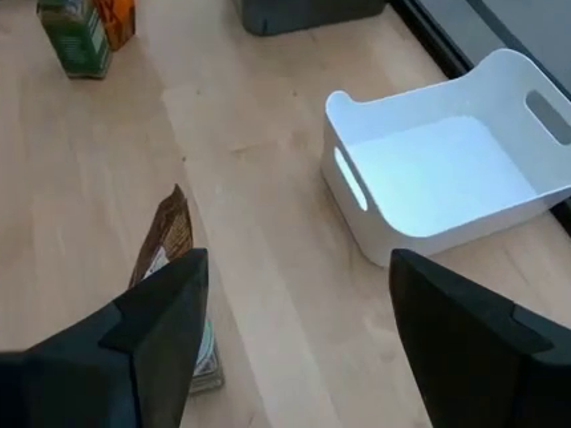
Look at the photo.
> If the gripper moved a little to the right in this view, would it get closer to the packet located at 166,245?
no
> Looking at a transparency of this image from the side where it reads correctly, is the packet located at 166,245 to the right or left?
left
